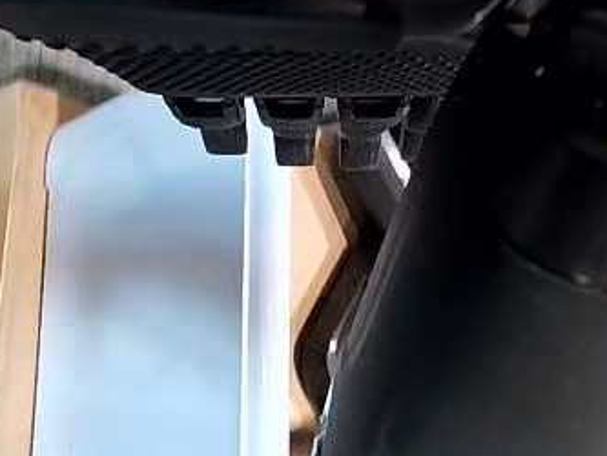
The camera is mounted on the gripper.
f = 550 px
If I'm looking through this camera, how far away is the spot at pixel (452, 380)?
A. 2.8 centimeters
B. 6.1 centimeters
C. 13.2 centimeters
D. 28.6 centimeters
B
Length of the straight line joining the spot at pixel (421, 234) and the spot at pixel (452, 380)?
1.6 centimeters
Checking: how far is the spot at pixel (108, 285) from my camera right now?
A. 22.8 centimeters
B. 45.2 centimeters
B
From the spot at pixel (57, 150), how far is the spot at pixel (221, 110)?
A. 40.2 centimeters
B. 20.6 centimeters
A
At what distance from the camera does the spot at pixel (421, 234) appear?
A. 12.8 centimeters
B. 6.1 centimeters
B
